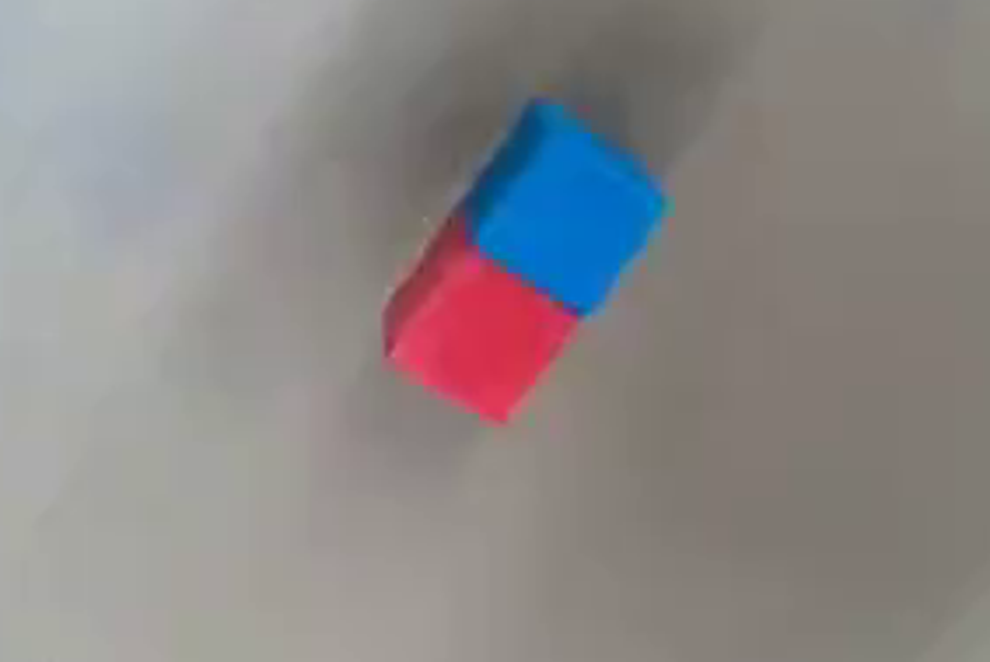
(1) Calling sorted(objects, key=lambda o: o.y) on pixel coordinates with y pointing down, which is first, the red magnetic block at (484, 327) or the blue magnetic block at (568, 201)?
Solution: the blue magnetic block
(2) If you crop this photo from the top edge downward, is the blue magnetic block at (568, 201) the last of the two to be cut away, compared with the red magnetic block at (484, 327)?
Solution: no
